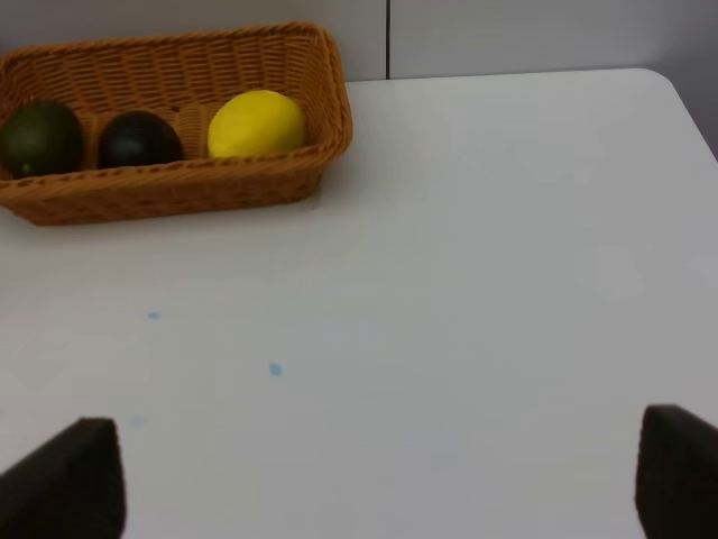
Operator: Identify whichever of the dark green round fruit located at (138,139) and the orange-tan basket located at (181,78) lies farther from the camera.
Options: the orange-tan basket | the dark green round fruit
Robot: the orange-tan basket
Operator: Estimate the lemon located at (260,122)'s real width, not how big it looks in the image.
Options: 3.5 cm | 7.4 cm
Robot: 7.4 cm
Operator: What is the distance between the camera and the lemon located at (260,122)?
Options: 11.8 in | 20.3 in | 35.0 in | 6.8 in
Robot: 20.3 in
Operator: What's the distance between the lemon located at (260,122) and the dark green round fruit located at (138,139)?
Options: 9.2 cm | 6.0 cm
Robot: 9.2 cm
